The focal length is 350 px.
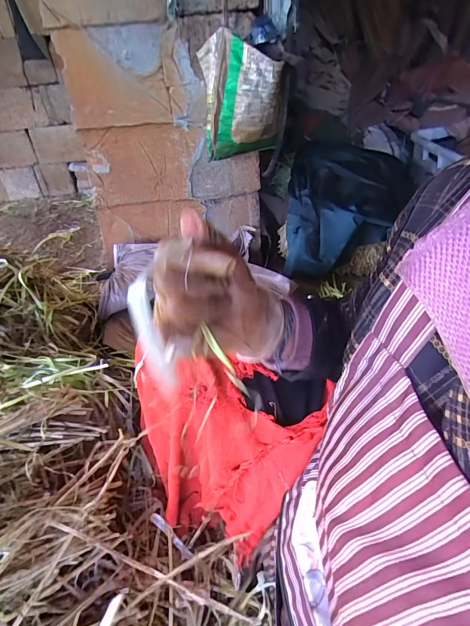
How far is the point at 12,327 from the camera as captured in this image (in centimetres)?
67.3

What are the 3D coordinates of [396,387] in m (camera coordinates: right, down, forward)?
(0.098, 0.045, 0.211)

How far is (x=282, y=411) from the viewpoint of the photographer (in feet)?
1.41

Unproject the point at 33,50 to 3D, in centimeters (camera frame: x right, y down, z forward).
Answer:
(-81.4, -105.9, 138.1)

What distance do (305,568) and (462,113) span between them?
2036mm

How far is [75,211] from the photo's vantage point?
1.88 metres

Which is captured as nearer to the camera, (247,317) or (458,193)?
(458,193)

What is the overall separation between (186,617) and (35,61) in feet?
6.24

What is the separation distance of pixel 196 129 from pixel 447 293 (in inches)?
32.15

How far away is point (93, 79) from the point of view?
70.3cm

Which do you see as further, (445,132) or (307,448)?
(445,132)

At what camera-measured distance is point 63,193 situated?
6.584ft

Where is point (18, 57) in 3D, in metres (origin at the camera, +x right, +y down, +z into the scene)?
(-0.915, -1.078, 1.446)

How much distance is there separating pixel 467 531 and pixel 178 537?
0.45 m

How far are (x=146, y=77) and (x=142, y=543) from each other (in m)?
0.87

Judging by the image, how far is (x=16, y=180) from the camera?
1.92 metres

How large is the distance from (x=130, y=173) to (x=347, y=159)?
2.362ft

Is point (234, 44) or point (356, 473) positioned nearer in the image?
point (356, 473)

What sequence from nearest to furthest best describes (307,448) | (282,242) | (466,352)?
(466,352), (307,448), (282,242)

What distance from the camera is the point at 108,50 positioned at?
0.69 m

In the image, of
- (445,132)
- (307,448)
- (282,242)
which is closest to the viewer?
(307,448)

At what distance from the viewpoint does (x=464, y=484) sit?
16.1 centimetres

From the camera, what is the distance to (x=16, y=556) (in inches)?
15.34
